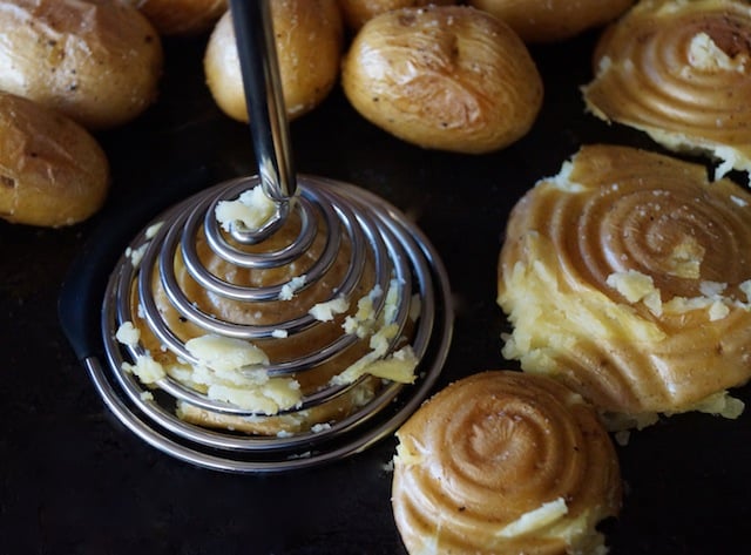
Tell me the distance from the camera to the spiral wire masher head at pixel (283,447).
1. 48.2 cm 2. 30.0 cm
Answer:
2.
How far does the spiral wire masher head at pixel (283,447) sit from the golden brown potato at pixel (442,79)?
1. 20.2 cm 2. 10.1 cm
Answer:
2.
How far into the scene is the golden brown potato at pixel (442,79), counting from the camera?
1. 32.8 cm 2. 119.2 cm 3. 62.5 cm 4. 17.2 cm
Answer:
1.
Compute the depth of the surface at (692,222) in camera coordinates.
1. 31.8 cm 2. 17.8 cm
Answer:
1.
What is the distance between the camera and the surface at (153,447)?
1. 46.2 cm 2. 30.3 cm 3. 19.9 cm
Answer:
2.
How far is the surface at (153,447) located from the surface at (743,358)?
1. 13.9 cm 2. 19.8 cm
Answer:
1.
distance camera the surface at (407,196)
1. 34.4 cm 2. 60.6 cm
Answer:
1.
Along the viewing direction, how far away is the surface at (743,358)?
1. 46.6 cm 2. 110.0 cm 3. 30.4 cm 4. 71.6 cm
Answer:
3.
